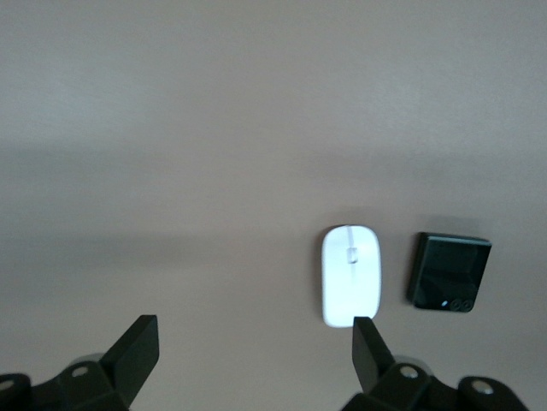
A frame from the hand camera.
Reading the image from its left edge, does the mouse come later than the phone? No.
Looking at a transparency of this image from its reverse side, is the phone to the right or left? Left.
